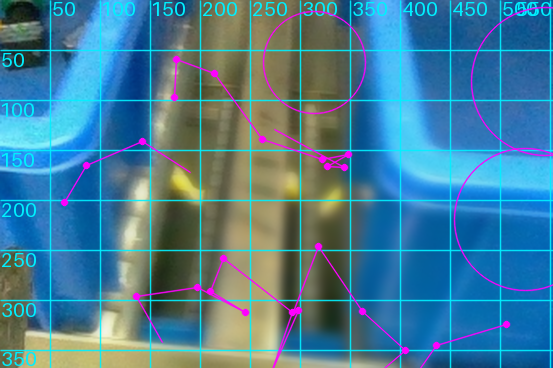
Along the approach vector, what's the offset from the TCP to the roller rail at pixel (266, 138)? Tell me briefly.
13.2 in or so.

